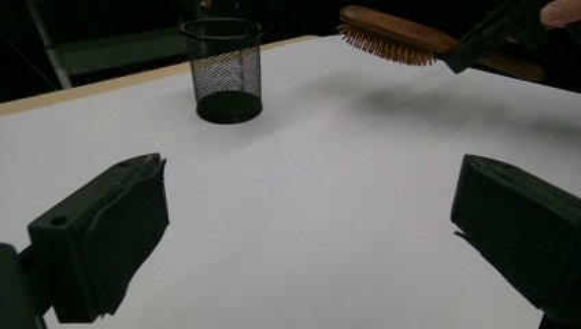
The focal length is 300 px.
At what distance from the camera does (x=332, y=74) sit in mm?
492

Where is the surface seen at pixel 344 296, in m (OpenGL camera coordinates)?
(0.034, -0.083, -0.187)

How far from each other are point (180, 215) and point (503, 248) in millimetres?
215

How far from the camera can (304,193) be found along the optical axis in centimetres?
26.2

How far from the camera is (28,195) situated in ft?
0.810

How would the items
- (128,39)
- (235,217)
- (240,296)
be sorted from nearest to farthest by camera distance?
(240,296), (235,217), (128,39)

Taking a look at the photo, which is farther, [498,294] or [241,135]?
[241,135]

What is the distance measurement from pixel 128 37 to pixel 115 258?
6.103ft

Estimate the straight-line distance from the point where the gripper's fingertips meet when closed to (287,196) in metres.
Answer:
0.149

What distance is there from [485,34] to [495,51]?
0.028 metres

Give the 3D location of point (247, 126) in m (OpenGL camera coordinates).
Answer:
(-0.051, 0.045, -0.350)

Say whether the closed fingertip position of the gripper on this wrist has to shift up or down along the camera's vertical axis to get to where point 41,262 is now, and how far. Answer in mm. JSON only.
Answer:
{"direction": "down", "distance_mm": 17}

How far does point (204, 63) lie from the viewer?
31.1cm

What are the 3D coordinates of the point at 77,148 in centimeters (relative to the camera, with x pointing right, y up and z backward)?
(-21.9, 1.6, -30.3)

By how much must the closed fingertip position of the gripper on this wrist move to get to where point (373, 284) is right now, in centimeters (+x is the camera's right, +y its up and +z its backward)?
(4.4, -7.6, -8.3)

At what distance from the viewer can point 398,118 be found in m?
0.380

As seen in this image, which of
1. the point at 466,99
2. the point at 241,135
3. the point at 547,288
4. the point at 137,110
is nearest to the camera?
the point at 547,288

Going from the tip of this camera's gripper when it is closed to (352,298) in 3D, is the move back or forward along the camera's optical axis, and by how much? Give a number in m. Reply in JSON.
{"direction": "forward", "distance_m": 0.075}

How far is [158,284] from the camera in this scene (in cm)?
18.9

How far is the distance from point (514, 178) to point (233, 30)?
0.344 metres

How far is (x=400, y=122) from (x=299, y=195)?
7.43 inches

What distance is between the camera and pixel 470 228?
8.5 centimetres

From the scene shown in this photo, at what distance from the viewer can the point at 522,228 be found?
7.0 cm

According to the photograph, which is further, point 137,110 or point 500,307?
point 137,110

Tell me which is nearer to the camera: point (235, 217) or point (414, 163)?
point (235, 217)

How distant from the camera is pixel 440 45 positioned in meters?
0.327

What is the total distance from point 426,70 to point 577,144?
24.9 cm
